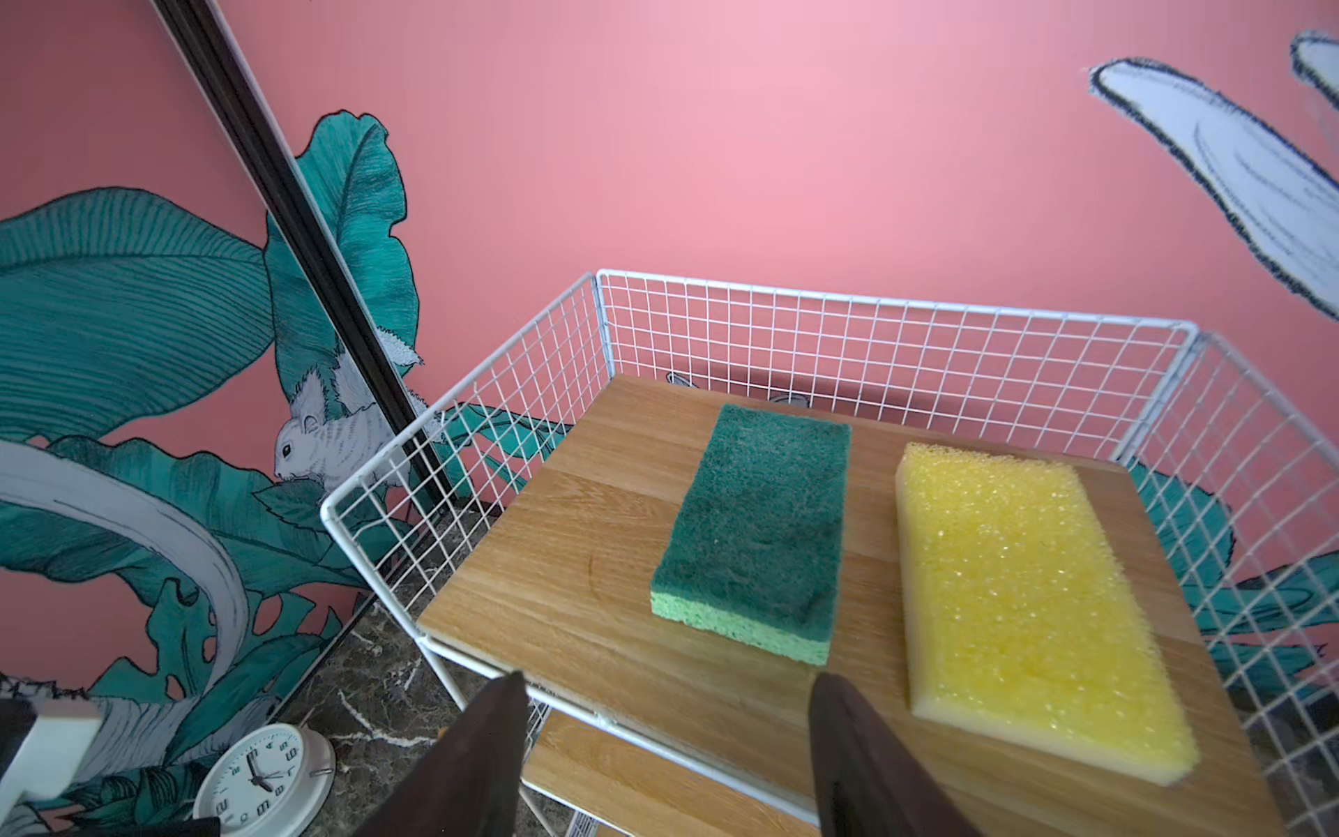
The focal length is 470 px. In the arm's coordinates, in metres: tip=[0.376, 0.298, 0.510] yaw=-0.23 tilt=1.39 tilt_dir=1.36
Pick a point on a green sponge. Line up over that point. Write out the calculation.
Green sponge: pixel (761, 527)
Where the gripper would land: (690, 832)
Error right in the image ≈ 0.035 m
Error up in the image ≈ 0.089 m
Image right, in the arm's axes = (cos(yaw), sin(yaw)) = (cos(-0.23), sin(-0.23)) = (0.974, -0.228)
Image up, in the arm's axes = (-sin(yaw), cos(yaw)) = (0.228, 0.974)
Move = error right × image right + error up × image up = 0.035 × (0.974, -0.228) + 0.089 × (0.228, 0.974) = (0.054, 0.079) m
New position = tip + move = (0.376, 0.298) + (0.054, 0.079) = (0.430, 0.377) m
Distance to move = √(0.054² + 0.079²) = 0.096 m
Lined up already (within 0.02 m)? 0.096 ≥ 0.02, so no
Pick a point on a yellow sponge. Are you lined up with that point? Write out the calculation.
Yellow sponge: pixel (1015, 609)
Where the gripper would land: (690, 832)
Error right in the image ≈ 0.115 m
Error up in the image ≈ 0.051 m
Image right, in the arm's axes = (cos(yaw), sin(yaw)) = (cos(-0.23), sin(-0.23)) = (0.974, -0.228)
Image up, in the arm's axes = (-sin(yaw), cos(yaw)) = (0.228, 0.974)
Move = error right × image right + error up × image up = 0.115 × (0.974, -0.228) + 0.051 × (0.228, 0.974) = (0.124, 0.023) m
New position = tip + move = (0.376, 0.298) + (0.124, 0.023) = (0.500, 0.321) m
Distance to move = √(0.124² + 0.023²) = 0.126 m
Lined up (within 0.02 m)? 0.126 ≥ 0.02, so no
